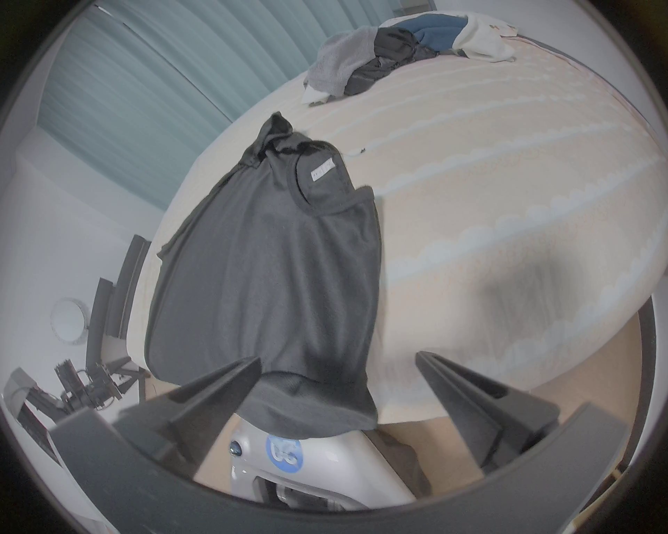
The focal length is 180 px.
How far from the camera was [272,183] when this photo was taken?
23.1cm

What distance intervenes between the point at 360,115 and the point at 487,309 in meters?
0.29

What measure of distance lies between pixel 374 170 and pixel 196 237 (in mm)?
357

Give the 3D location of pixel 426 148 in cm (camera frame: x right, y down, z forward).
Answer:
(9.1, -11.5, 14.5)

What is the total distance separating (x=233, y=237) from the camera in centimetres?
22.5

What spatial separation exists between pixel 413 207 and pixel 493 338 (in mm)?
106

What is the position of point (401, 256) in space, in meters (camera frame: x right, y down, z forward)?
(0.047, -0.008, 0.122)

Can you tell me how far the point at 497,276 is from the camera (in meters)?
0.09

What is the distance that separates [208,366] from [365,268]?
217 millimetres

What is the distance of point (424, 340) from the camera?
97mm

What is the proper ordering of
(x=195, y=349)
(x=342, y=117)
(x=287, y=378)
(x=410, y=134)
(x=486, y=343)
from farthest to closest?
1. (x=342, y=117)
2. (x=195, y=349)
3. (x=410, y=134)
4. (x=287, y=378)
5. (x=486, y=343)

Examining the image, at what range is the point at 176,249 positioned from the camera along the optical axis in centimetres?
35.1

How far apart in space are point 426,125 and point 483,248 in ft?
0.52

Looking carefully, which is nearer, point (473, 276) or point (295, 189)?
point (473, 276)

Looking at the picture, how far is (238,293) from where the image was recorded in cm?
18.5

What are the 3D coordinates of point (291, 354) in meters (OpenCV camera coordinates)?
(-0.032, 0.067, 0.128)

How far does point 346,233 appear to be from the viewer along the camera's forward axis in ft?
0.48

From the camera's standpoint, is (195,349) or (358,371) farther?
(195,349)

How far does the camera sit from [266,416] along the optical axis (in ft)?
0.41

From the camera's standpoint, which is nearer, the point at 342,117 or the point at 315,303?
the point at 315,303

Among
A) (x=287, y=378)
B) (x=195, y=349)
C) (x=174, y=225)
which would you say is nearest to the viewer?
(x=287, y=378)

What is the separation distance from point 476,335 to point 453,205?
0.09 meters

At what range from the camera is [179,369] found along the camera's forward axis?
21.3 centimetres
